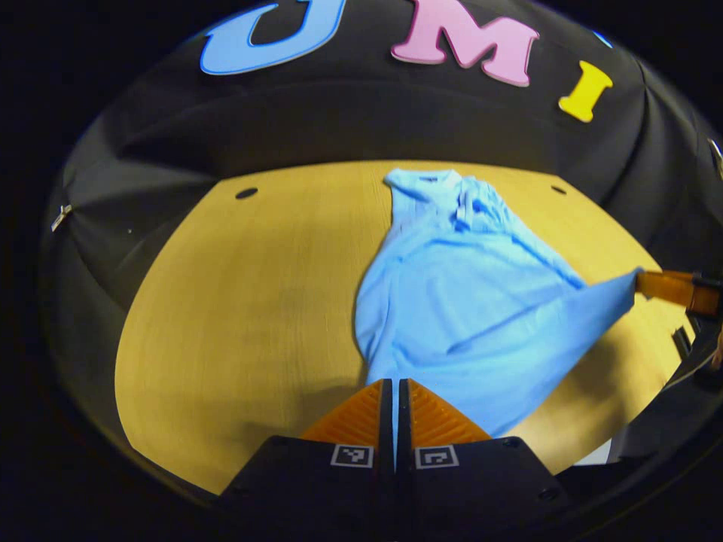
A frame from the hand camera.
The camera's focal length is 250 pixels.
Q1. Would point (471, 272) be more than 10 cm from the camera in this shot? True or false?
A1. True

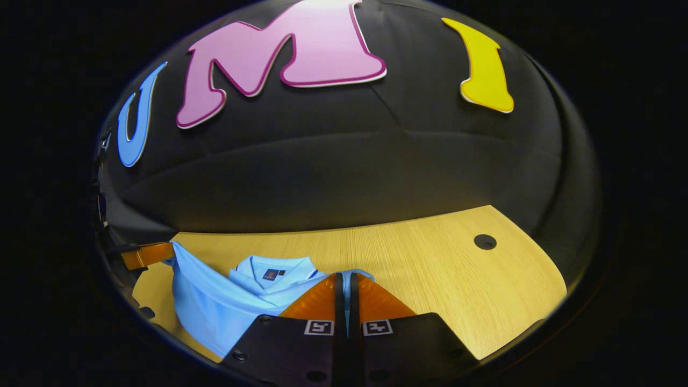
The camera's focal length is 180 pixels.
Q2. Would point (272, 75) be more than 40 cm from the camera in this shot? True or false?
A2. False

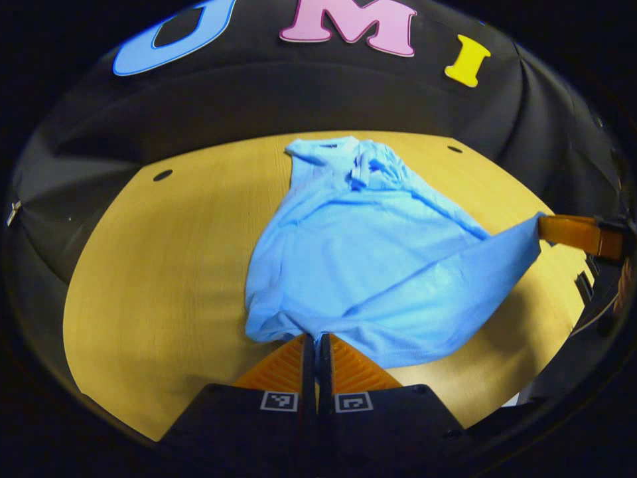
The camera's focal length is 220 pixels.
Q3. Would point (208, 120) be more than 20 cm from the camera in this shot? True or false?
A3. True

